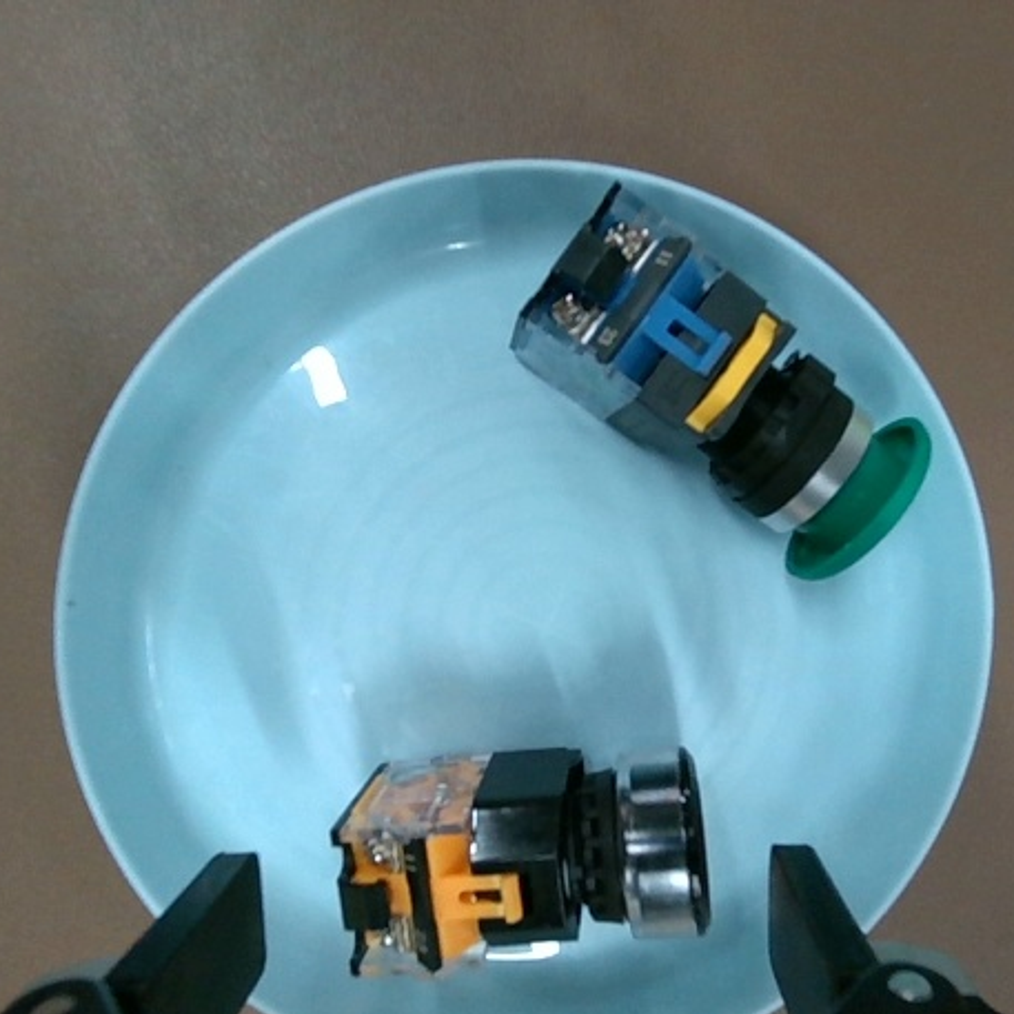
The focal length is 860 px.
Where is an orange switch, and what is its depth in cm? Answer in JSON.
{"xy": [489, 866], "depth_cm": 15.1}
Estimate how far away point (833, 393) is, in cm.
16.0
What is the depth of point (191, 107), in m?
0.17
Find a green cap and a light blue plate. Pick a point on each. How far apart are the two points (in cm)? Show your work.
Green cap: pixel (868, 507), depth: about 16.4 cm
Light blue plate: pixel (300, 575), depth: about 18.1 cm
Gap across the image: about 11.5 cm
Depth gap = 18.1 - 16.4 = 1.7 cm
Straight-line distance = sqrt(gap across the image^2 + depth gap^2) = sqrt(11.5^2 + 1.7^2) = 11.6 cm
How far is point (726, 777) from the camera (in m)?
0.19
